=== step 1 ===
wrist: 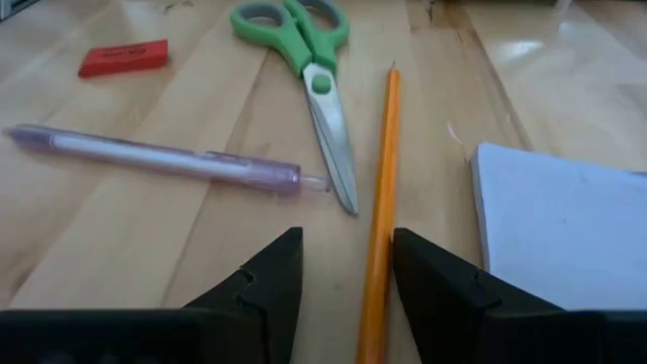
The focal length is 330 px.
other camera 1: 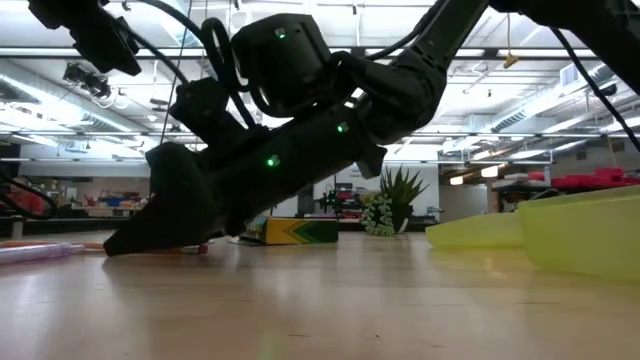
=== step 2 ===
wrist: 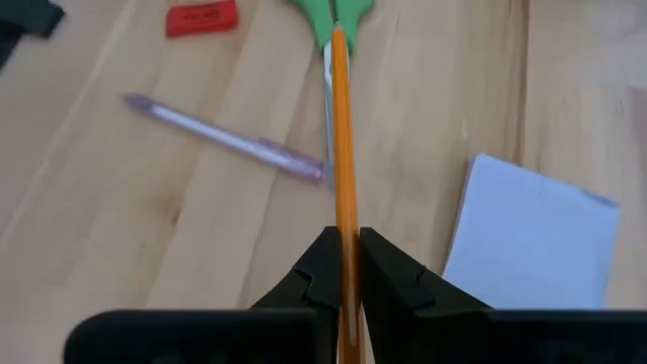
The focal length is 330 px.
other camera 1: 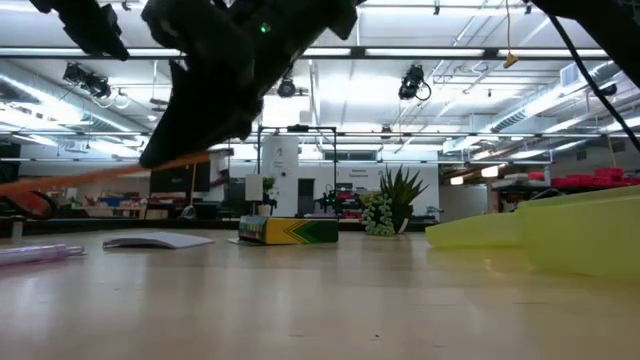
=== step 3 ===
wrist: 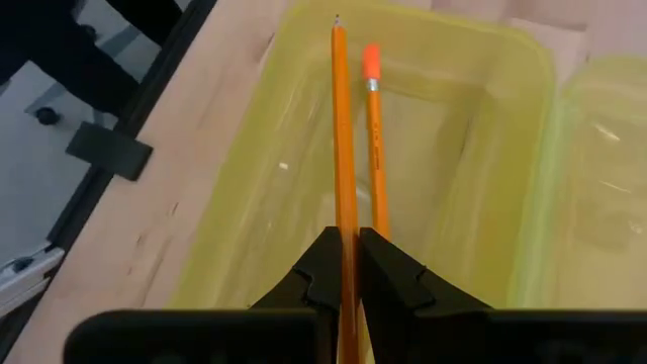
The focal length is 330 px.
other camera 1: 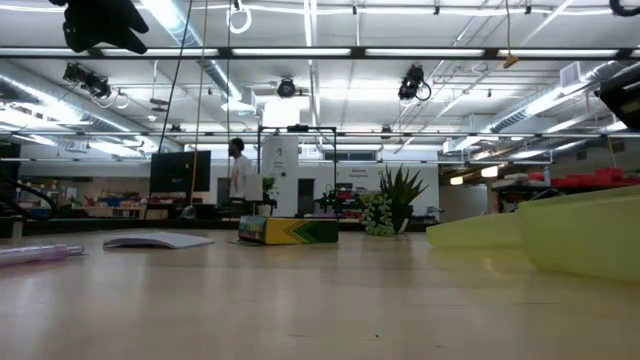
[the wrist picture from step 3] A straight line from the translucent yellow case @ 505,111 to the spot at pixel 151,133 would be 22.2 centimeters long.
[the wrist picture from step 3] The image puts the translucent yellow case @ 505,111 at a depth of 18.6 centimeters.
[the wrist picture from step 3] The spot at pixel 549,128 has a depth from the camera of 17.9 centimeters.
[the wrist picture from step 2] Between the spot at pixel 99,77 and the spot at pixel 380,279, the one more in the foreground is the spot at pixel 380,279.
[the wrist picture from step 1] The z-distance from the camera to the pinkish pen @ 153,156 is 13.7 centimeters.
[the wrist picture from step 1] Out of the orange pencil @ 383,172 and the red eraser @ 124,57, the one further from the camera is the red eraser.
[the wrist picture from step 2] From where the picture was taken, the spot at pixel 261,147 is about 19.3 centimeters away.
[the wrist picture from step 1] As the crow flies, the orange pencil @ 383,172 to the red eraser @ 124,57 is 16.8 centimeters.
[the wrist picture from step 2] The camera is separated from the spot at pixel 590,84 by 20.8 centimeters.
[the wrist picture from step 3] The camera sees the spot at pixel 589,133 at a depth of 17.7 centimeters.
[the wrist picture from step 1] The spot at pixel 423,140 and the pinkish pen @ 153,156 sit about 11.9 centimeters from each other.
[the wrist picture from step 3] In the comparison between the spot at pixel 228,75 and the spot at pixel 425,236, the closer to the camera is the spot at pixel 425,236.
